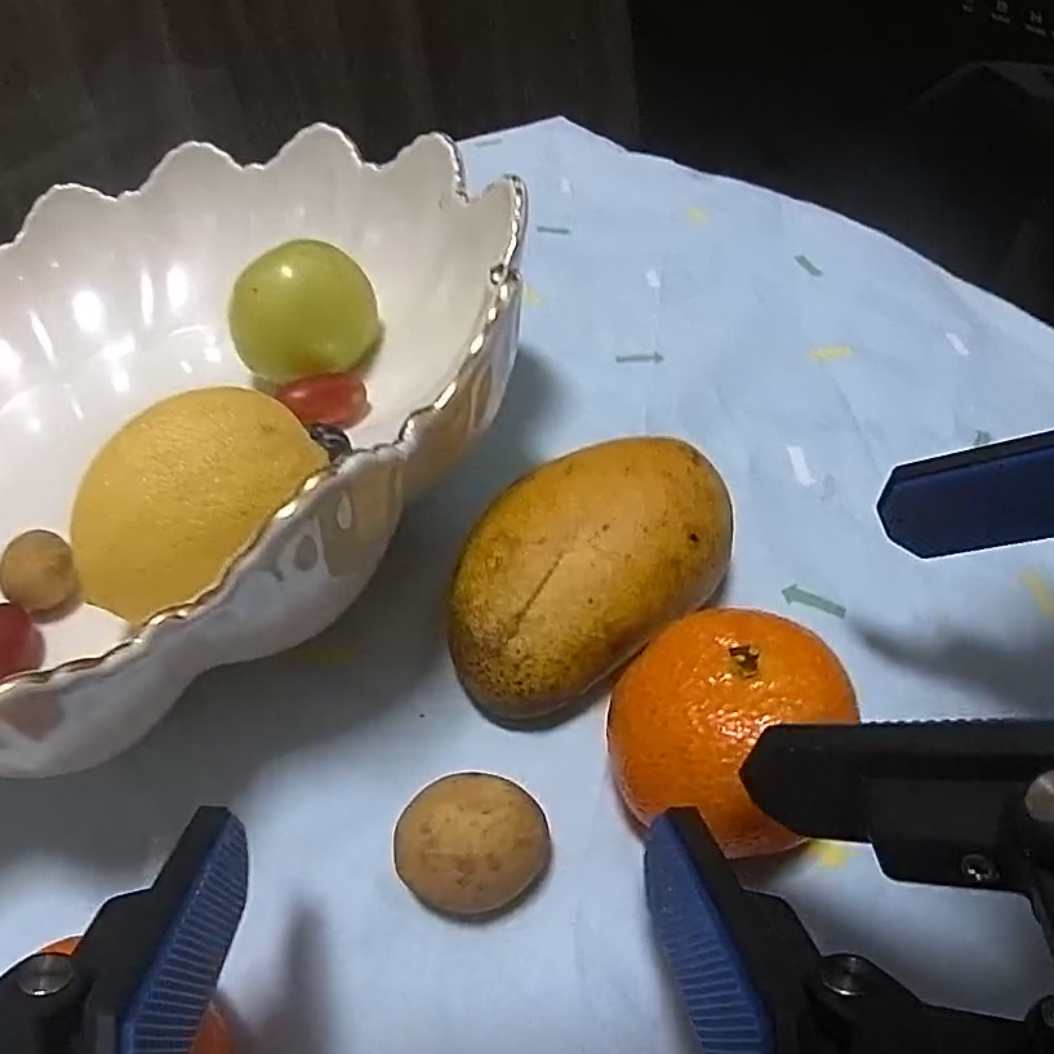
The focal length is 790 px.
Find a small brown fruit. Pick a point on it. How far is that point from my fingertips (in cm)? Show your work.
Where the fingertips would meet: at (445, 825), depth ≈ 13.1 cm
Small brown fruit: at (471, 843), depth ≈ 13.0 cm
Ahead = object depth − fingertip depth = 13.0 − 13.1 = -0.1 cm
Right of the fingertips ≈ 0.4 cm
Down from the fingertips ≈ 0.3 cm
Total distance = √(ahead² + right² + down²) = √((-0.1)² + 0.4² + 0.3²) = 0.5 cm
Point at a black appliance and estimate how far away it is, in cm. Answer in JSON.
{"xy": [904, 36], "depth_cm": 53.0}
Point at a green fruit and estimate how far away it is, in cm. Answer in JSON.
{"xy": [306, 301], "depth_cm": 22.4}
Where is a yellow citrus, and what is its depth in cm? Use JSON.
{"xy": [183, 497], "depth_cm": 15.2}
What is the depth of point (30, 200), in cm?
49.7
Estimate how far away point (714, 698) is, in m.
0.12
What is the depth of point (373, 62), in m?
0.57
